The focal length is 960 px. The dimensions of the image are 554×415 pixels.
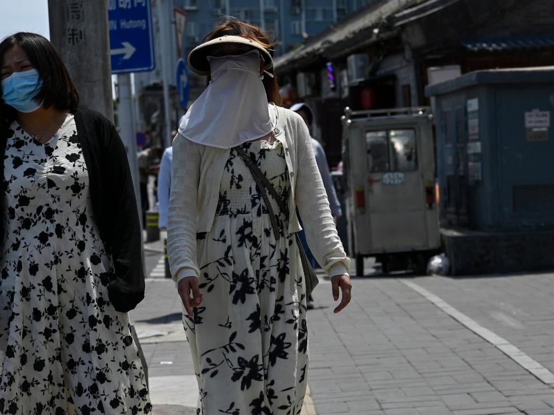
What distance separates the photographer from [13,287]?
355 cm

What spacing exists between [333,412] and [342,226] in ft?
27.0

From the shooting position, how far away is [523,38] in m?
18.4

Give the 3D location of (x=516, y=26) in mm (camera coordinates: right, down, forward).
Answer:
(4617, -3488, 18678)

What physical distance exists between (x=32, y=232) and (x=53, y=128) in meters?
0.44

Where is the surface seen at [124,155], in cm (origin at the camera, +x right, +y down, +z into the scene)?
(-60, -20, 380)

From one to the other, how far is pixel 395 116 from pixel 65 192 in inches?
352

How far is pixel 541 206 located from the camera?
11.6 metres

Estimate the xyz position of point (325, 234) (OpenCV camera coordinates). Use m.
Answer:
(0.19, 0.10, 3.78)

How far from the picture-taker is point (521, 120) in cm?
1153

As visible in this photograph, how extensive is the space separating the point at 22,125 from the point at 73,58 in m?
1.90

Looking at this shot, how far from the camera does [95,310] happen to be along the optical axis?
3.59 m

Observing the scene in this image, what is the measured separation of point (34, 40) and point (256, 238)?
45.2 inches

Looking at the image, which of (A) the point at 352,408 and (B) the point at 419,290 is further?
(B) the point at 419,290

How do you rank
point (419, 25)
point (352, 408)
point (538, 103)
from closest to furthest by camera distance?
point (352, 408) → point (538, 103) → point (419, 25)

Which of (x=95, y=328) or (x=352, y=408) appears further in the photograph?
(x=352, y=408)

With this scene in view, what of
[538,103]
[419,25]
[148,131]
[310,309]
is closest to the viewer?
[310,309]

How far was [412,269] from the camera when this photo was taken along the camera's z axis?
12.8m

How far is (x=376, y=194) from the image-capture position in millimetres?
12139

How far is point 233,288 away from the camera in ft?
11.9

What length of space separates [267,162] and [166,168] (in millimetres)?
4952

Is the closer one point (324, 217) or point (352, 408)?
point (324, 217)

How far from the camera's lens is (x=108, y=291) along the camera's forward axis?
3617 mm
